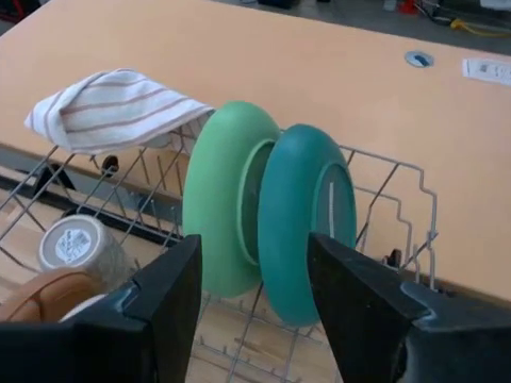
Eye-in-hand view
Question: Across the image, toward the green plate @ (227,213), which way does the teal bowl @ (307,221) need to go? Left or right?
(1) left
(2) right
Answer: 1

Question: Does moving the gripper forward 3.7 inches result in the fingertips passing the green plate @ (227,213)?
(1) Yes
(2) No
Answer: 2

